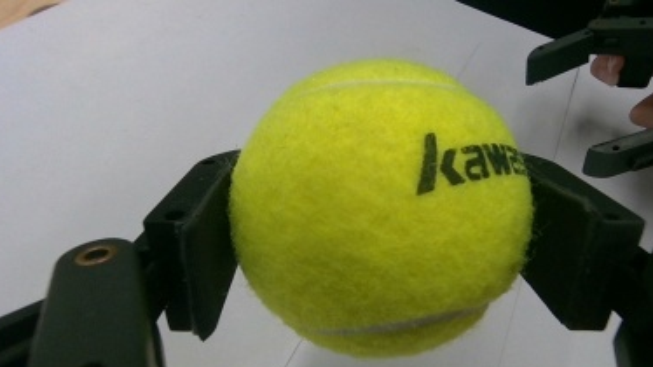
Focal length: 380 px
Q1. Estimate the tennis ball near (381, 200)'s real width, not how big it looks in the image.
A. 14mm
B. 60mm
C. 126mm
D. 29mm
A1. B.

